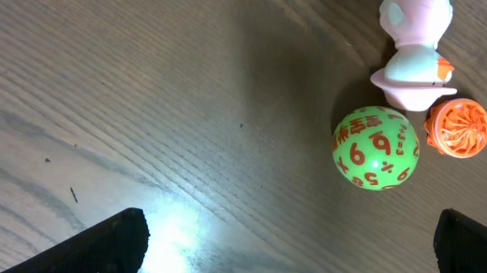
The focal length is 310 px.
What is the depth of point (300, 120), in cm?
26.9
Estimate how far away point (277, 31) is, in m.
0.266
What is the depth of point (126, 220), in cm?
8.8
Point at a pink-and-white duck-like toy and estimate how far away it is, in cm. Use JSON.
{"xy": [416, 8], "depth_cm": 23.4}
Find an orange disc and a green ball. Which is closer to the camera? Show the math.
Orange disc: pixel (457, 125), depth ≈ 26.1 cm
Green ball: pixel (376, 140), depth ≈ 21.1 cm
Comparison: 21.1 < 26.1
Closer: green ball
